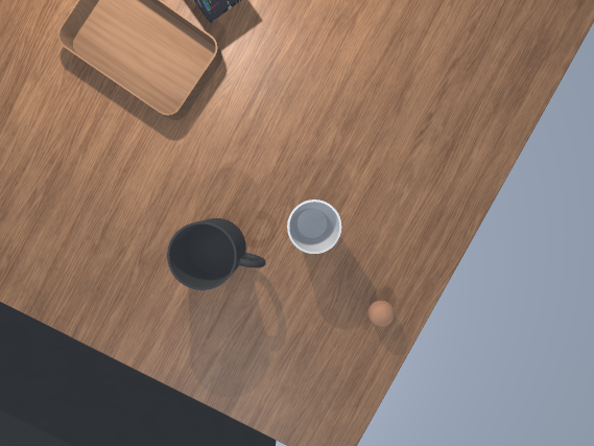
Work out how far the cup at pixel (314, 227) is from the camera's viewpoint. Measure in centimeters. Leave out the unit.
62.4

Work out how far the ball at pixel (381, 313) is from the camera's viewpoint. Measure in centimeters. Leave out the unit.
59.7

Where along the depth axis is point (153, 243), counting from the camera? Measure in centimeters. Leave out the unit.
62.9

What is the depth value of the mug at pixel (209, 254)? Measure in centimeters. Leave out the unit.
62.6

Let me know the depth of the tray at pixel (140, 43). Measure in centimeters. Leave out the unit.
60.8

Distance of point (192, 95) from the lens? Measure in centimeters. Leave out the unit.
59.3

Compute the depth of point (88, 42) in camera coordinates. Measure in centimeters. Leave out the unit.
60.8

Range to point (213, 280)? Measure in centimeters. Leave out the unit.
58.0

